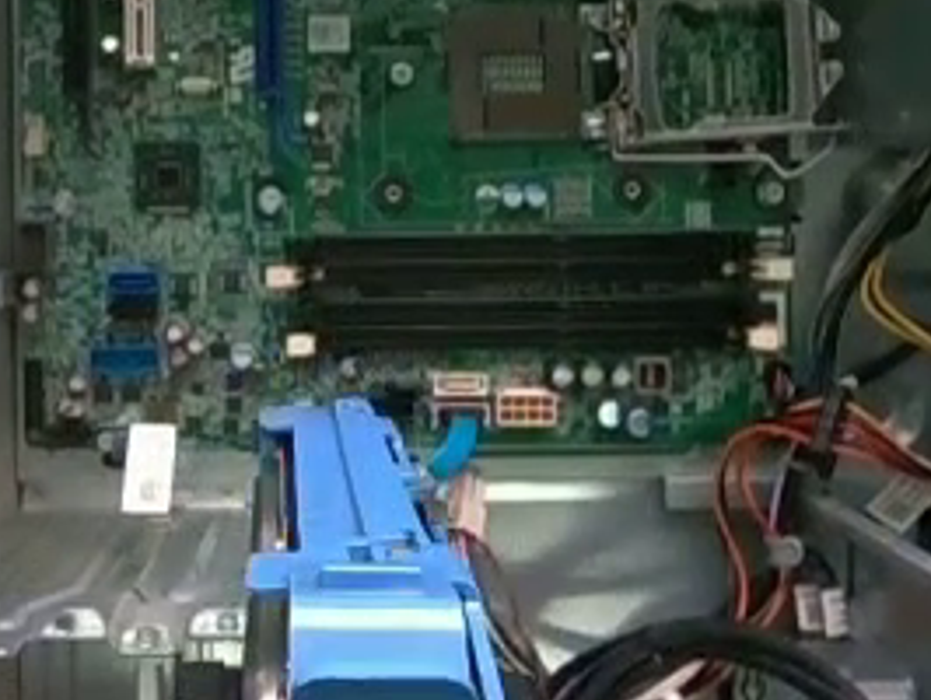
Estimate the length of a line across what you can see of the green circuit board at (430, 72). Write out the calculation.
True span ≈ 24.8 cm
Opposite edges: (14, 69), (801, 76)
Span in the image = √((801 − 14)² + (76 − 69)²) = 787 px
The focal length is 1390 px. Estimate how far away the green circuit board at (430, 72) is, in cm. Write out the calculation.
Depth = focal length × true span / span in the image = 1390 × 24.8 / 787 = 43.8 cm
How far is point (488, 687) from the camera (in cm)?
13.2
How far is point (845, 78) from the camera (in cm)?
41.1
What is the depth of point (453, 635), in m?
0.130
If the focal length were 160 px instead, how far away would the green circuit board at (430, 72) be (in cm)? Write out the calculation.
Depth = focal length × true span / span in the image = 160 × 24.8 / 787 = 5.0 cm
